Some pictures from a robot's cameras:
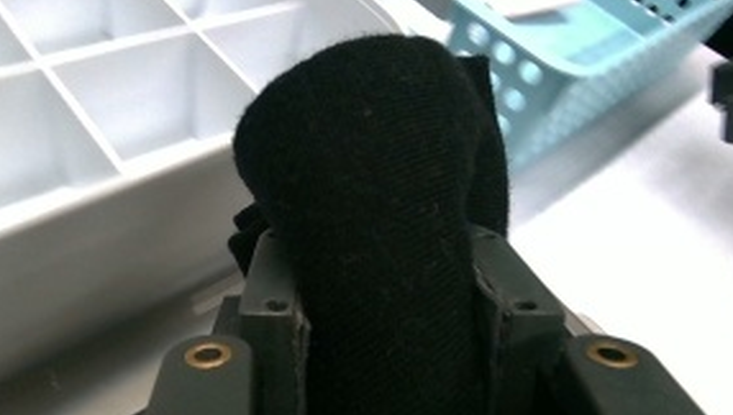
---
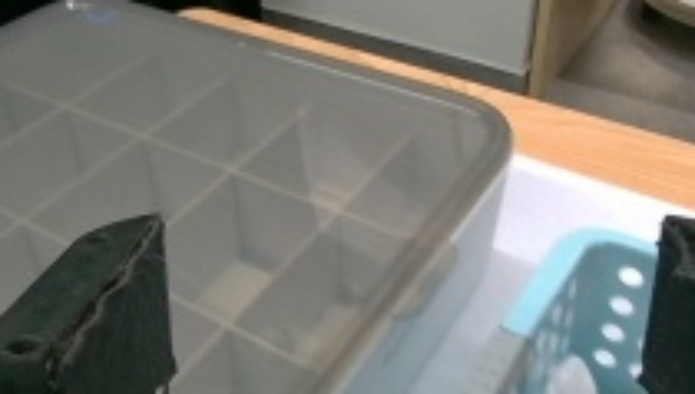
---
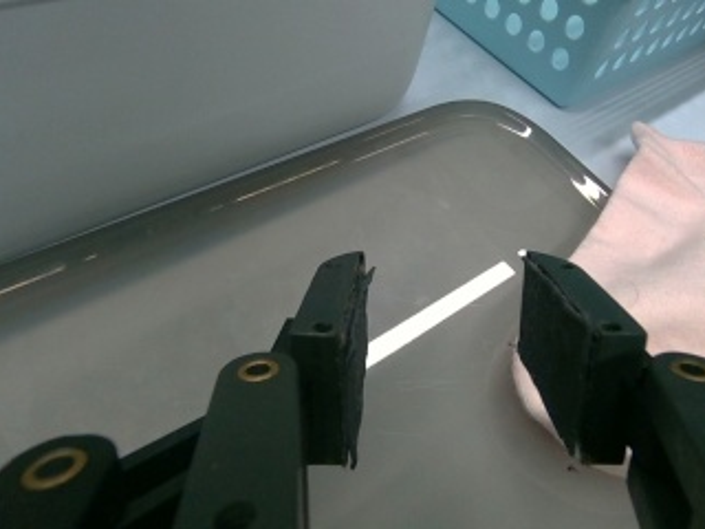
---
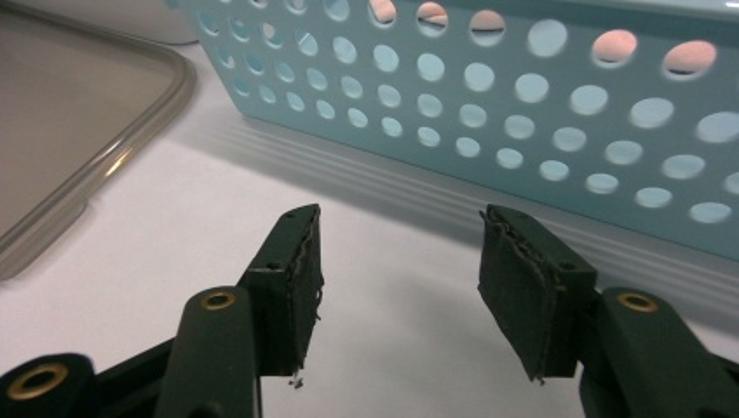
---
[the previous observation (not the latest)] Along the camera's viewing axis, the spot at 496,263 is 7 inches out.
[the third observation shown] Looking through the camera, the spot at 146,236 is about 6 inches away.
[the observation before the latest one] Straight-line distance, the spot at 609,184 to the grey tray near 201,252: 7 inches.
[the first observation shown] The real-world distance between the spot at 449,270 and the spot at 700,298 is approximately 11 inches.
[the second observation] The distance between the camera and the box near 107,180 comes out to 14 inches.
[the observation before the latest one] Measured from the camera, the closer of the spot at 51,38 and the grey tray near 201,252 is the spot at 51,38.
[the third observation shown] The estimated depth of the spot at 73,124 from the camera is 5 inches.
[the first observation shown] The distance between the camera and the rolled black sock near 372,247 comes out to 3 inches.
